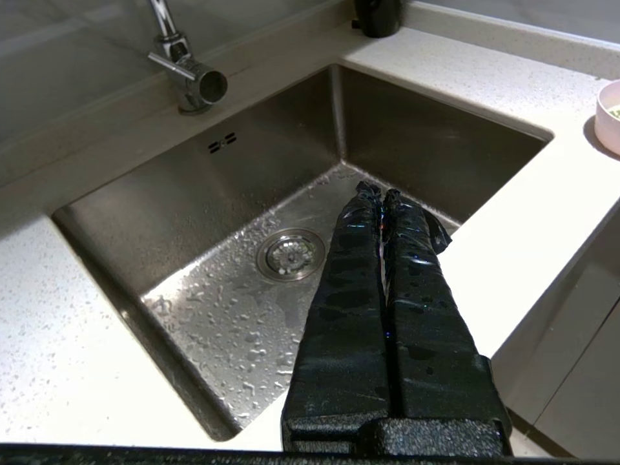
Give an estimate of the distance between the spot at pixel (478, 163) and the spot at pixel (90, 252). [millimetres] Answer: 552 millimetres
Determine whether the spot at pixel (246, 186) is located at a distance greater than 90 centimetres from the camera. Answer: No
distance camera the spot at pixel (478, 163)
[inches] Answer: 24.0 inches
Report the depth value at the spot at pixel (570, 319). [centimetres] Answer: 65.5 centimetres
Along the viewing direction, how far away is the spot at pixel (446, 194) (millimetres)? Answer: 691 millimetres
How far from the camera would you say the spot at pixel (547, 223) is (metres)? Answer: 0.400 metres
